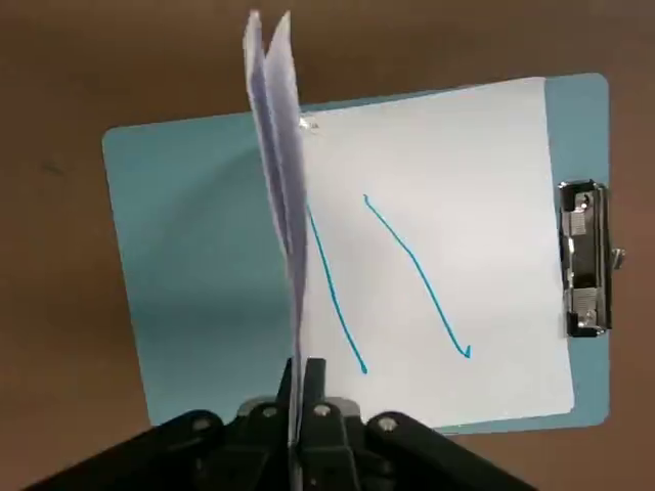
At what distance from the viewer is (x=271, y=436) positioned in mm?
98

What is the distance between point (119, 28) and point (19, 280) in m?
0.179

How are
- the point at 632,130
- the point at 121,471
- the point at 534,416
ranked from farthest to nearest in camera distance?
the point at 534,416
the point at 632,130
the point at 121,471

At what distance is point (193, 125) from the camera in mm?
247

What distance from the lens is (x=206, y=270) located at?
25.9cm

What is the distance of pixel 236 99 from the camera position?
9.60 inches

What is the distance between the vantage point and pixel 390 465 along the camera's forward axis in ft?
0.323

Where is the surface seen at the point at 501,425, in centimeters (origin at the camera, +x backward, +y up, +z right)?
(-26.2, -11.6, 11.5)

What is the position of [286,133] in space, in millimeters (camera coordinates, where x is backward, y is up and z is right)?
(-113, 33, -12)

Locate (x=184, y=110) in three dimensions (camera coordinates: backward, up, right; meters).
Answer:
(-0.246, 0.087, -0.090)

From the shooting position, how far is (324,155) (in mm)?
245

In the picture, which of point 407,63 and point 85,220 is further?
point 85,220

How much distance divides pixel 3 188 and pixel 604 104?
381mm

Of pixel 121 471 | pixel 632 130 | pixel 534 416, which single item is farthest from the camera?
pixel 534 416

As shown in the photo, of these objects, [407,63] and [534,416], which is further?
[534,416]

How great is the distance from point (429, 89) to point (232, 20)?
12.5 centimetres

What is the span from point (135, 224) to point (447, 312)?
21.0cm

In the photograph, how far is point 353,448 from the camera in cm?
8.5

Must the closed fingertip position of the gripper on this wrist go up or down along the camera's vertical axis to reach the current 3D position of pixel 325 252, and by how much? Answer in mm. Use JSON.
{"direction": "up", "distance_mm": 50}

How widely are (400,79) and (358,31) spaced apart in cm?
3.8

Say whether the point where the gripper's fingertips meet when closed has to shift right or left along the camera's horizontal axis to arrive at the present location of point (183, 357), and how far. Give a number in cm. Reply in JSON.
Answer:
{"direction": "left", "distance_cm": 9.0}

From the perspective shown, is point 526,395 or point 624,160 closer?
point 624,160

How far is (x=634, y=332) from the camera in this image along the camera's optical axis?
0.251 m

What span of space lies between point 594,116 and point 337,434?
242 mm

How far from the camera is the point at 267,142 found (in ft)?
0.375

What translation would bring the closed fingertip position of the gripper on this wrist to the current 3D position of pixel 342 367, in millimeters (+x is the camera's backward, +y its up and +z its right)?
(-107, -27, 17)

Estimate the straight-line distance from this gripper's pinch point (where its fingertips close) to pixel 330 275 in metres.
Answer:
0.106
